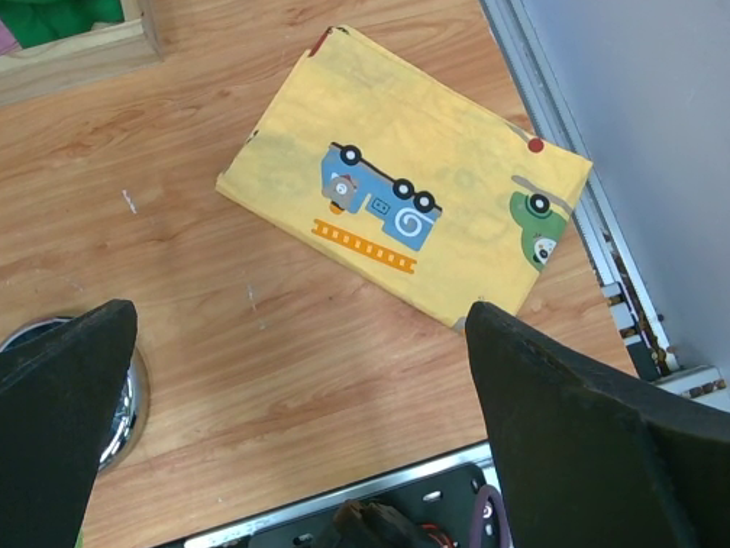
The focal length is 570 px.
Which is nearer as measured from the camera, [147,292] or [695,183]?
[695,183]

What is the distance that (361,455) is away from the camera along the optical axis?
478mm

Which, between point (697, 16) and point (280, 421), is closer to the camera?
point (697, 16)

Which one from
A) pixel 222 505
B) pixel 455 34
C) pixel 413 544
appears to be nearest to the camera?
pixel 413 544

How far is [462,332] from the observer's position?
1.603 ft

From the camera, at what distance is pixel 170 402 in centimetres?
48.0

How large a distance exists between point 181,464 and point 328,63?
38.3 cm

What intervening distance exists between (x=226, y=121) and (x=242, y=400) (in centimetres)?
25.6

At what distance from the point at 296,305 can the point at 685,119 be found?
0.336 metres

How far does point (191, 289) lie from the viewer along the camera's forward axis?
1.623ft

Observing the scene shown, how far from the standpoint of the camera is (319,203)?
490 mm

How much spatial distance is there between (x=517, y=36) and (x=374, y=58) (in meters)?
0.149

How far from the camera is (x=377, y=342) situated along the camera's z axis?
492 mm

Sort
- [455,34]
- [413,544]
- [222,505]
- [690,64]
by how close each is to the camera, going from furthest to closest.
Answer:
[455,34]
[222,505]
[690,64]
[413,544]

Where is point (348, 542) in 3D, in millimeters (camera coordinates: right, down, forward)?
(-10, 159, 342)

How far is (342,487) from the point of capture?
1.559 ft

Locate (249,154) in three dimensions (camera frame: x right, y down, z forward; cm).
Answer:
(-10.4, -10.8, 49.9)

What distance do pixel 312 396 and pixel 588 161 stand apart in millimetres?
317

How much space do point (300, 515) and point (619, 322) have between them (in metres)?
0.323

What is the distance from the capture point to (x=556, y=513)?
0.331 feet

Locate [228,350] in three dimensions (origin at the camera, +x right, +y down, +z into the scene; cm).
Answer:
(-12.0, 6.6, 48.8)

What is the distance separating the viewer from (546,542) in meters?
0.105

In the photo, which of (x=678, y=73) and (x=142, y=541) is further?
(x=142, y=541)
